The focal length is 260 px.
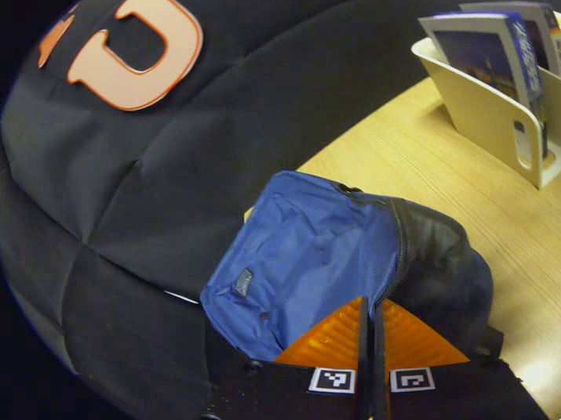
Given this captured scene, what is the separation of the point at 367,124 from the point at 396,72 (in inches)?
6.86

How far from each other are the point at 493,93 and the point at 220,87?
497 mm

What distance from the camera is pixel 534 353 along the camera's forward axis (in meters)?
0.122

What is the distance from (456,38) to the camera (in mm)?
178

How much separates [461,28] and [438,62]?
0.242 ft

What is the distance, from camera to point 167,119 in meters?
0.510

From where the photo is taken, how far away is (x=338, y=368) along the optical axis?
2.97 inches

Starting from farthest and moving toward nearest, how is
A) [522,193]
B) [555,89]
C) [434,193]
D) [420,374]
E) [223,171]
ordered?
[223,171]
[434,193]
[522,193]
[555,89]
[420,374]

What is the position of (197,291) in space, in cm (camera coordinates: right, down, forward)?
(-29.7, 30.3, 77.7)

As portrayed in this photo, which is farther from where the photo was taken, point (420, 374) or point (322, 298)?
point (322, 298)

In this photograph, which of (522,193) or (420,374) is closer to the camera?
(420,374)

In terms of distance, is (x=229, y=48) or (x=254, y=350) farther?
(x=229, y=48)

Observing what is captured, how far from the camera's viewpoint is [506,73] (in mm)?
143

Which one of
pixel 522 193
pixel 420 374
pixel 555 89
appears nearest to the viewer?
pixel 420 374

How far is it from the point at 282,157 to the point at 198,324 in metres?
0.584

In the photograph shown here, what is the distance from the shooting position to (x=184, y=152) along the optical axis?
1.901ft

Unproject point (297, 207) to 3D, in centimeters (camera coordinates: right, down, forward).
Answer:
(2.6, -0.5, 38.7)

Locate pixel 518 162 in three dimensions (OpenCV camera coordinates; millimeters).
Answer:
(303, -70, 212)

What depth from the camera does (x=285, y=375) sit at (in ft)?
0.225

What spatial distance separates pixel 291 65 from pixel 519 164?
0.477 m

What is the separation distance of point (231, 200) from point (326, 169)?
297mm

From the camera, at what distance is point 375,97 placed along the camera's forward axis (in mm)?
532

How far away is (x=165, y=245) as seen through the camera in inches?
27.19
